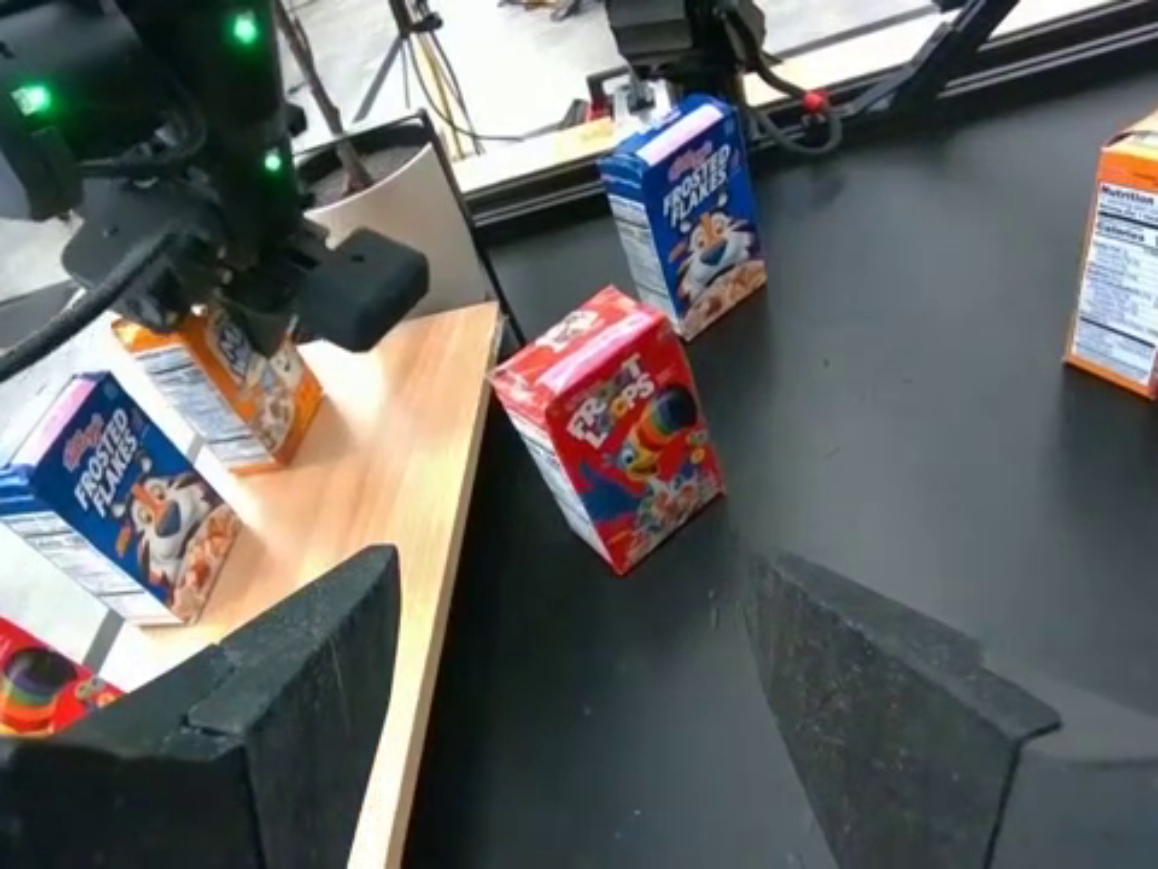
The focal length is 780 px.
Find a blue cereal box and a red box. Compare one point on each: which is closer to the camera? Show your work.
Blue cereal box: pixel (676, 170), depth ≈ 42.7 cm
Red box: pixel (597, 387), depth ≈ 32.8 cm
Depths: 32.8 < 42.7
Answer: red box
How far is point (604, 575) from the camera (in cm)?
39.8
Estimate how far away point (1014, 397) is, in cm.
38.2
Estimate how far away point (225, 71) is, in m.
0.298
